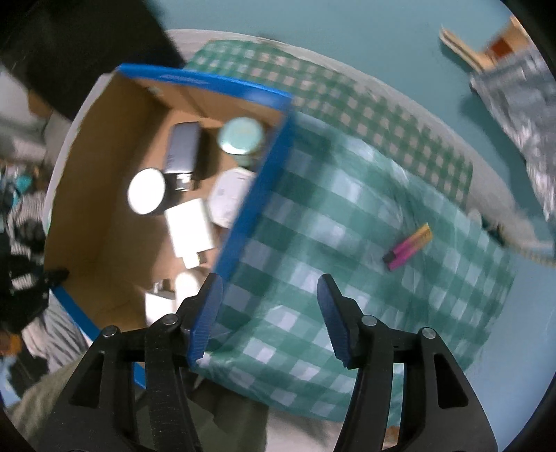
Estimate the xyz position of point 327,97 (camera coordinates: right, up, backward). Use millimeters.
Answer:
(176, 384, -547)

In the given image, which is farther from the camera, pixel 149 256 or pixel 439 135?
pixel 439 135

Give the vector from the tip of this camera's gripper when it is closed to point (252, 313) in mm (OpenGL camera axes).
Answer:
(-21, -71, -117)

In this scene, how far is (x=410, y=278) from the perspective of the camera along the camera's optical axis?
22.9cm

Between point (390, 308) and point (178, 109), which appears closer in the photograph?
point (390, 308)

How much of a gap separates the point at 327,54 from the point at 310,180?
1.880ft

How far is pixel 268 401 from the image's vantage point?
0.240 metres

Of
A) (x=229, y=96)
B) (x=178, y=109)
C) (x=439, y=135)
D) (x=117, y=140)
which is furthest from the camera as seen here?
(x=439, y=135)

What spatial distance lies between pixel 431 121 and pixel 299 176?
0.630 metres

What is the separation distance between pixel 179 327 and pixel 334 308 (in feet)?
0.216

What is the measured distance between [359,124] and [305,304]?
0.553 metres

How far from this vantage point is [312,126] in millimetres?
241

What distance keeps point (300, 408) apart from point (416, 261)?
0.894 feet

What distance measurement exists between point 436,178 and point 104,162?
836 mm

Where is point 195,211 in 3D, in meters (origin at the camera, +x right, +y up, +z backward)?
(-0.081, 0.015, -0.225)

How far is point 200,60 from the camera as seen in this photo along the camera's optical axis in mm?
601

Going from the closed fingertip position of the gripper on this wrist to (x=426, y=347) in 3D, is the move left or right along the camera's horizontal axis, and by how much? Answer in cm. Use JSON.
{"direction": "right", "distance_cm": 5.9}

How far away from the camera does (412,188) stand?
0.230 meters

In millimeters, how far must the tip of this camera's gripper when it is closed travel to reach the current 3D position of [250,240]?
122

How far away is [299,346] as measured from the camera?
0.790 ft

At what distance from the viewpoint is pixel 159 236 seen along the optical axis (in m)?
0.258

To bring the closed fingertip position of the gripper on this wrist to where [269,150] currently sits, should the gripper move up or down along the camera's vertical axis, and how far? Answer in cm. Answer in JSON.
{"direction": "up", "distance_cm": 9.0}

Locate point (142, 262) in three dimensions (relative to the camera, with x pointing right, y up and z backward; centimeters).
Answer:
(-17.6, -5.1, -26.0)

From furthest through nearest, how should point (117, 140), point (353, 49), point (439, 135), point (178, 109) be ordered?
point (439, 135) → point (353, 49) → point (178, 109) → point (117, 140)

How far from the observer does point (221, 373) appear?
248mm

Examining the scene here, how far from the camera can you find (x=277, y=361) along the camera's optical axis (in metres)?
0.242
